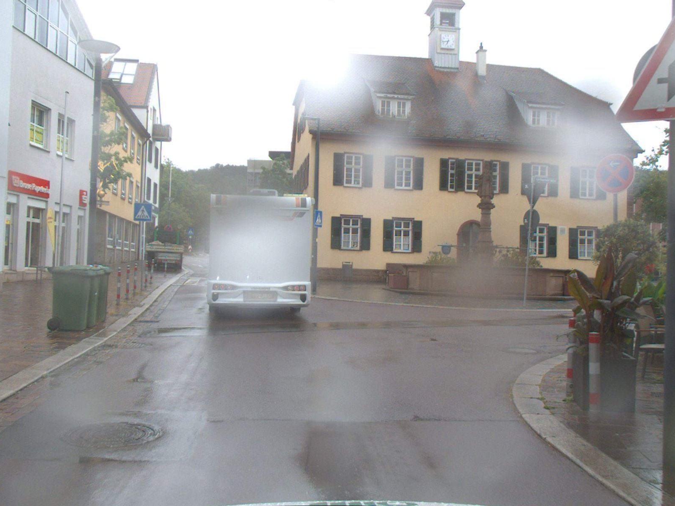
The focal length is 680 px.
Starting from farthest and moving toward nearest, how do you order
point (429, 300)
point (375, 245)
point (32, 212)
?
point (375, 245) > point (32, 212) > point (429, 300)

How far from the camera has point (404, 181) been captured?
3491cm

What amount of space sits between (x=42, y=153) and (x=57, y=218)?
3.01m

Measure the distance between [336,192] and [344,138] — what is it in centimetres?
264

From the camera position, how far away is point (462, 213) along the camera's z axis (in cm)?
3523

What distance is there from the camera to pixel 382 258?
34.5 metres

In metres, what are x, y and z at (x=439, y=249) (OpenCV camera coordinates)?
(5.24, -0.15, 34.95)

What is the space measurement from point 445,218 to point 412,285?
31.9 ft

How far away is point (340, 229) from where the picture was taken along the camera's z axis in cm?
3421

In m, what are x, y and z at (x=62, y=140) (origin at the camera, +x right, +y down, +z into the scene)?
(-11.46, -4.48, 28.21)

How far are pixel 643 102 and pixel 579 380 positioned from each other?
349 centimetres

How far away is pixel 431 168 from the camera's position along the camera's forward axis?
35020 millimetres

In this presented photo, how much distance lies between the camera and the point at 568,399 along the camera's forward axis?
7411 mm

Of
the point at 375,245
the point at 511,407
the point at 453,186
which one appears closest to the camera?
the point at 511,407

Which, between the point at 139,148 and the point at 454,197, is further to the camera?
the point at 139,148

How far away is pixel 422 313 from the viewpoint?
16.8 m

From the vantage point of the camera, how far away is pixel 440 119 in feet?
119

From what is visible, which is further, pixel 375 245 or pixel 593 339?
pixel 375 245

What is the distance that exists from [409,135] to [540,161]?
7.25 m

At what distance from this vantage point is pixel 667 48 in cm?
499

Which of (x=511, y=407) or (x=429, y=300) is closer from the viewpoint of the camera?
(x=511, y=407)

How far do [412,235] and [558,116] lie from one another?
2984cm

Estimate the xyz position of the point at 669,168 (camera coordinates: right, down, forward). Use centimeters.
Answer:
(2212, -539, 4562)
